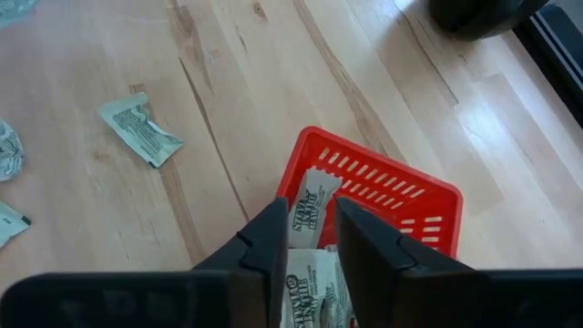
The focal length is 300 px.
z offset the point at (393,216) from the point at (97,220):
3.9 centimeters
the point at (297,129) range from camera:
24.0 centimeters
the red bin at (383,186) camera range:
20.4 centimeters
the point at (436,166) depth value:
25.6 centimeters
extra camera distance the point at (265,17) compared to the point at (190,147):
5.1 centimeters
